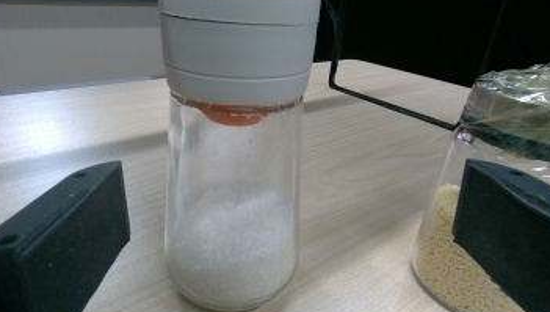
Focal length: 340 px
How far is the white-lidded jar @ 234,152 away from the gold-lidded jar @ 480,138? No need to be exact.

4 inches

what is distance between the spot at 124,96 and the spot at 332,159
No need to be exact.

11 inches

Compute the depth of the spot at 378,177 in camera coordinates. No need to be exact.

11 inches

